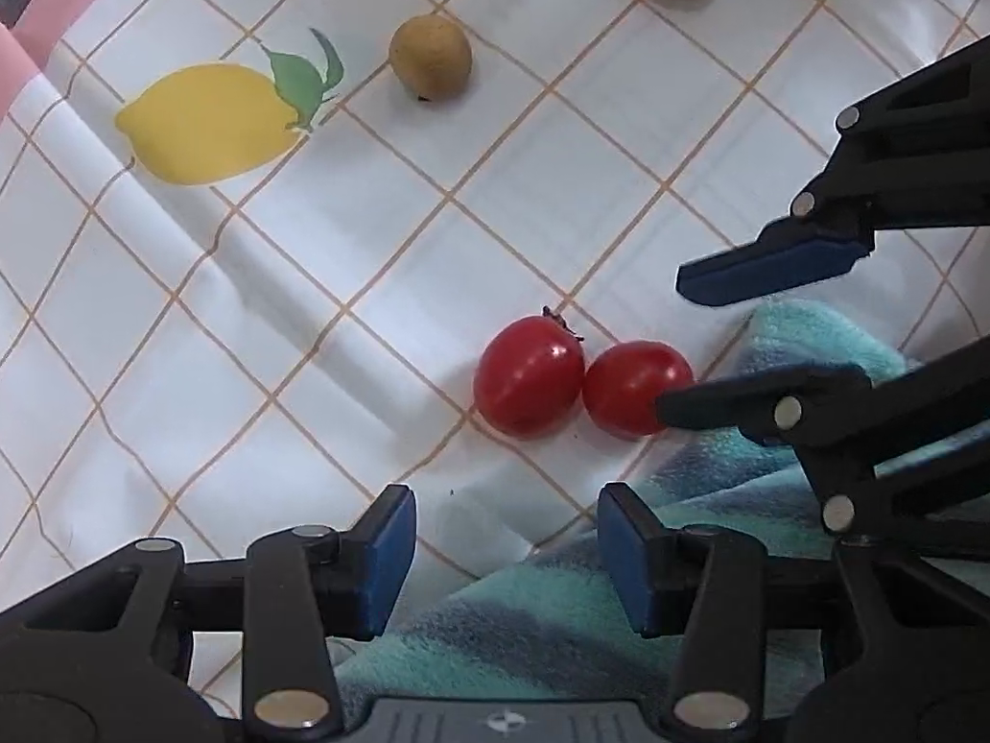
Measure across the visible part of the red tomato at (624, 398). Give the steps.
Physical span: about 3.0 cm
Opposite edges: (604, 430), (662, 344)
Span in pixels = sqrt((662 - 604)^2 + (430 - 344)^2) = 104 px
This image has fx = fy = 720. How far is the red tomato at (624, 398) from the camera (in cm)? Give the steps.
Distance from the camera = focal length * physical span / span in pixels = 720 * 3.0 / 104 = 20.8 cm
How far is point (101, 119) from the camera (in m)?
0.225
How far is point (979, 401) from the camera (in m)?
0.115
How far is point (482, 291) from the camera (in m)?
0.220
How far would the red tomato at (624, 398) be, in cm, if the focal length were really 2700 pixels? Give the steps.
Distance from the camera = focal length * physical span / span in pixels = 2700 * 3.0 / 104 = 77.9 cm
